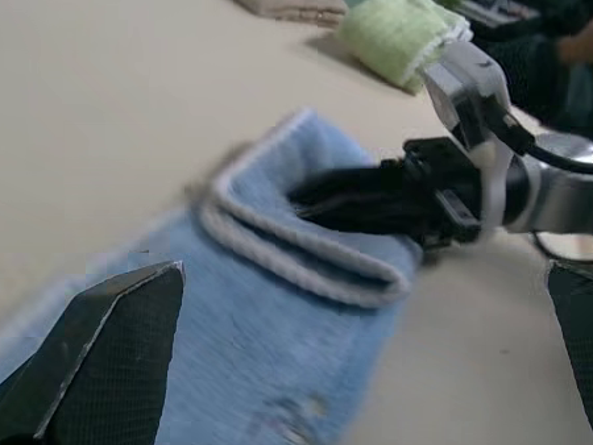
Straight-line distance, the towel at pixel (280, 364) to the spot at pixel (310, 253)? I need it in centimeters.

6.5cm

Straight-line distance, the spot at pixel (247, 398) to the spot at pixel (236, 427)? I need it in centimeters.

1.2cm

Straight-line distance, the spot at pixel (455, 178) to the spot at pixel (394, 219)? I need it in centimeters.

4.0cm

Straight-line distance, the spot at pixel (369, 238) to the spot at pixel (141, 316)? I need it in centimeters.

19.9cm

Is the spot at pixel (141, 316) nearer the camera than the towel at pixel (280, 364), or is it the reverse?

the spot at pixel (141, 316)

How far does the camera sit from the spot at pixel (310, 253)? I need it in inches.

9.6in

